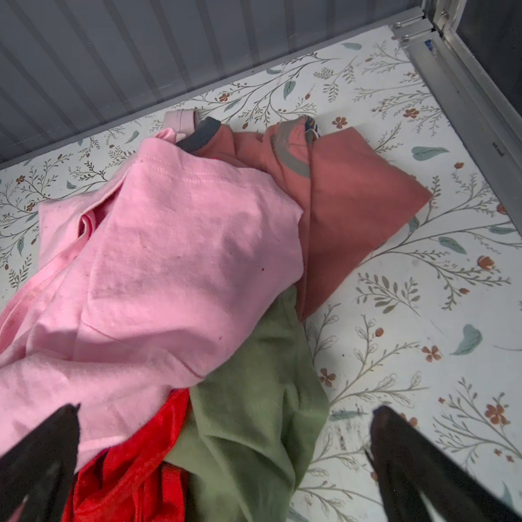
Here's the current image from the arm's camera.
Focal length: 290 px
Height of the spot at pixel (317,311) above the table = 0.0 cm
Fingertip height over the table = 17.8 cm
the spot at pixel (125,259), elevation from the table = 12.5 cm
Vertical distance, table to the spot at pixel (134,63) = 4.8 cm
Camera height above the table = 28.0 cm
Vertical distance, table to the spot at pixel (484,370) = 0.0 cm
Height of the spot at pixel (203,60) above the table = 1.7 cm
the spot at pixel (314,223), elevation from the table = 2.5 cm
